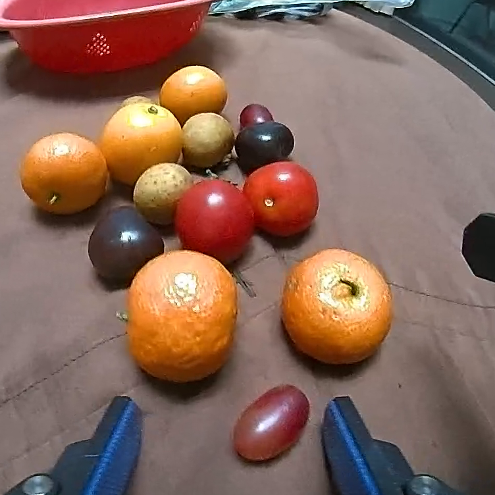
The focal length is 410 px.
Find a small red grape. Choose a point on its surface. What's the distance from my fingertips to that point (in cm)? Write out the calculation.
Where the fingertips would meet: pixel (230, 409), depth ≈ 13.1 cm
Small red grape: pixel (270, 422), depth ≈ 11.5 cm
Ahead = object depth − fingertip depth = 11.5 − 13.1 = -1.6 cm
Right of the fingertips ≈ 1.2 cm
Down from the fingertips ≈ 0.0 cm
Distance = √(ahead² + right² + down²) = √((-1.6)² + 1.2² + 0.0²) = 2.0 cm
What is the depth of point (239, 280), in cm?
15.7
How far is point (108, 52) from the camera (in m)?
0.221
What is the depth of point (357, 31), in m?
0.367
